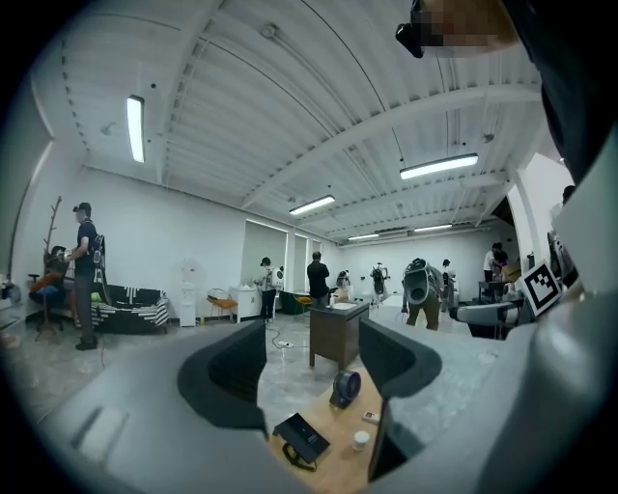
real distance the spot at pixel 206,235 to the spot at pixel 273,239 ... 1.86 meters
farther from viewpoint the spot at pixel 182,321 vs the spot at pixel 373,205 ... The spot at pixel 373,205
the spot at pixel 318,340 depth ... 1.44 meters
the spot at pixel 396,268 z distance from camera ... 4.46 meters
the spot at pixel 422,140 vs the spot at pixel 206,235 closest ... The spot at pixel 422,140
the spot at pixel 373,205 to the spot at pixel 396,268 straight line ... 2.65 meters
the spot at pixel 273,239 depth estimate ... 4.14 meters
